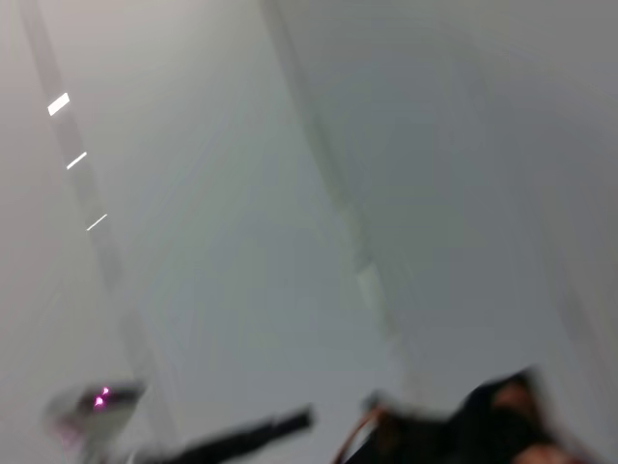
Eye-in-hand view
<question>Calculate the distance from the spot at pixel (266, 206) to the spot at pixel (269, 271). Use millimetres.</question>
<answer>~68 millimeters</answer>
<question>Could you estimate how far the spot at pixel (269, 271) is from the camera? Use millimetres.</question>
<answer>~605 millimeters</answer>
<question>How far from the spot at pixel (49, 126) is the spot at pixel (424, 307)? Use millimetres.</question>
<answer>~467 millimeters</answer>
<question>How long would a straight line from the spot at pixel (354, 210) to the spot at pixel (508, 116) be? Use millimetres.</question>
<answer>~168 millimeters</answer>
